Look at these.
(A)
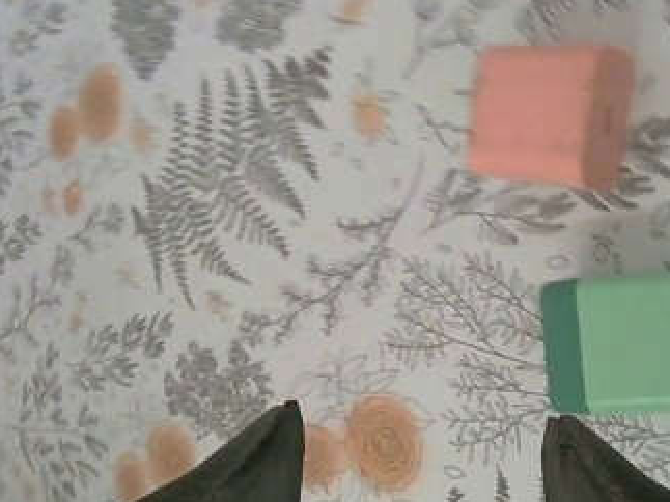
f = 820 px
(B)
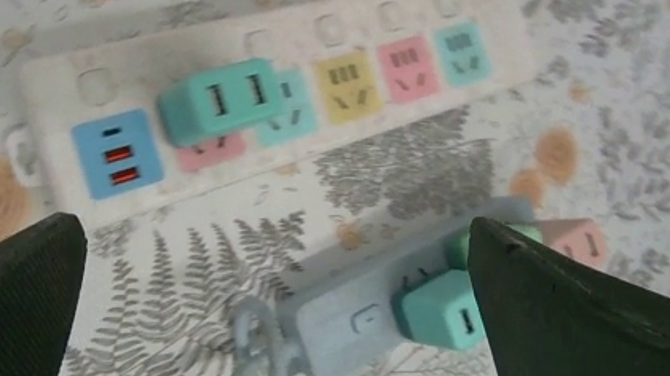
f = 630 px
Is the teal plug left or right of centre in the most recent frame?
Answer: left
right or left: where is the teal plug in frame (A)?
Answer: right
